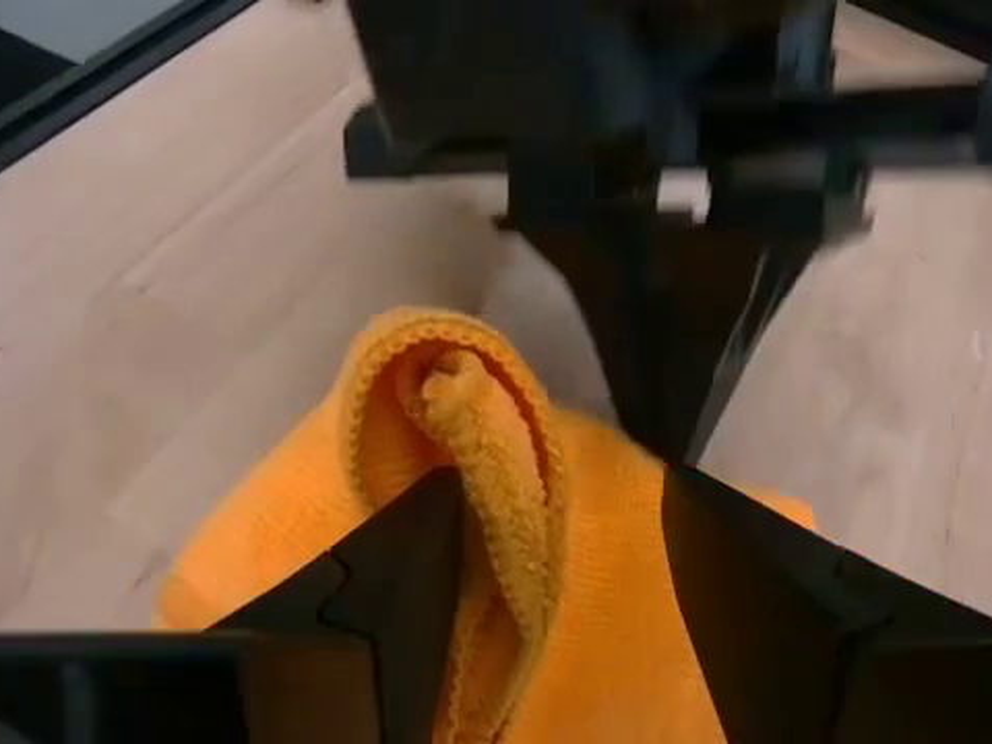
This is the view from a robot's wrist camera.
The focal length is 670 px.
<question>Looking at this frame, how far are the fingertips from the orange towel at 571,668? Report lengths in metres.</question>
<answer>I'd put it at 0.065m.</answer>
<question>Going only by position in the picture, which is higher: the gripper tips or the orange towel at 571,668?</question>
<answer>In the picture, the gripper tips appear higher than the orange towel at 571,668.</answer>
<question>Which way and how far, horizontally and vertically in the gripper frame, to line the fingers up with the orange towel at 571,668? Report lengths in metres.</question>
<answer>Shift 0.004m to the right and 0.060m down.</answer>
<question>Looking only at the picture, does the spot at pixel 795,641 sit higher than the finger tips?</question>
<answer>No.</answer>
